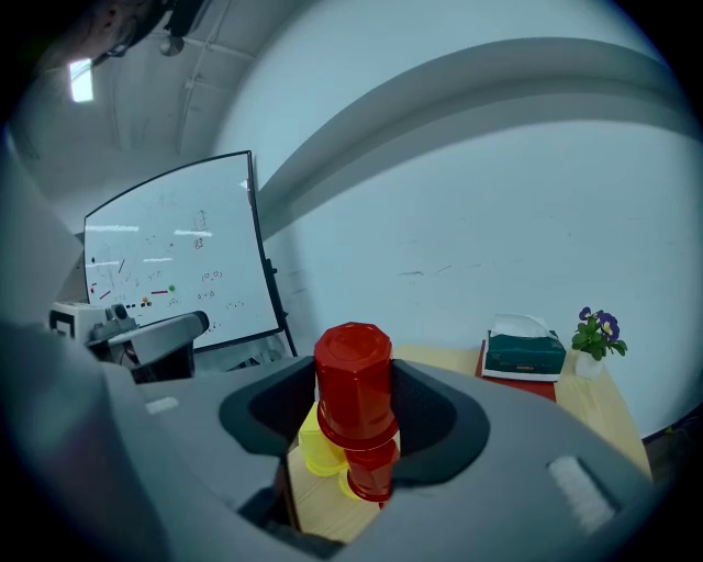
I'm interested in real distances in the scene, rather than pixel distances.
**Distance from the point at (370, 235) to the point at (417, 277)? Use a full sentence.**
Measured point to point, the point at (417, 277) and the point at (370, 235) are 21.1 centimeters apart.

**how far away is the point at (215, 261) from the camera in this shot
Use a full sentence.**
Measured from the camera, the point at (215, 261) is 58.6 centimeters away.

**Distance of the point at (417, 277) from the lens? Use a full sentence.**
The point at (417, 277) is at a depth of 48.8 centimeters.

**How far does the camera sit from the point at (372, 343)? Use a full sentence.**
Measured from the camera, the point at (372, 343) is 9.6 centimeters away.

